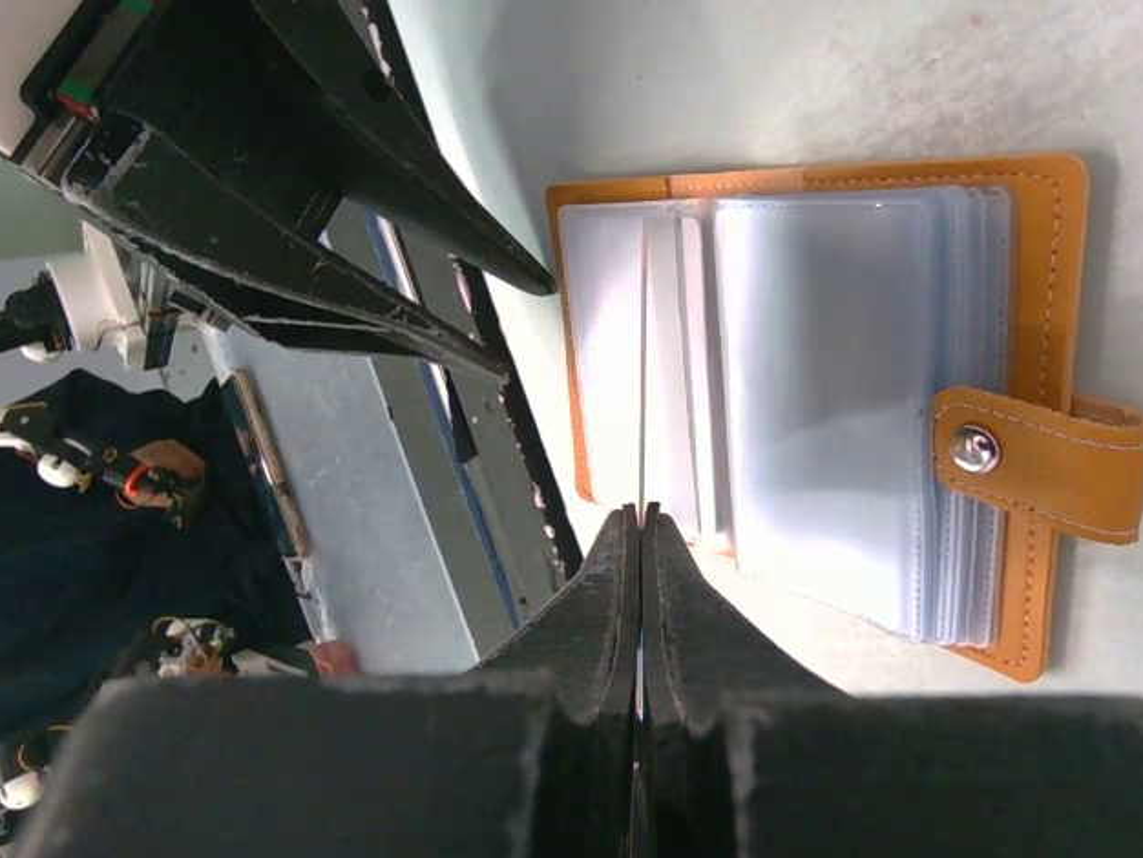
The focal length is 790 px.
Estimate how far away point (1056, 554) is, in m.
0.149
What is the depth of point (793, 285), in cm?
16.2
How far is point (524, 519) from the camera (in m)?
0.327
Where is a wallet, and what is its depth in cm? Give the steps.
Pixel: (822, 311)
Endpoints: (842, 167), (869, 620)
Size in the image = √((869 − 842)² + (620 − 167)²) = 454 px
Actual size ≈ 9.6 cm
Distance = focal length × actual size ÷ size in the image = 790 × 9.6 ÷ 454 = 16.7 cm
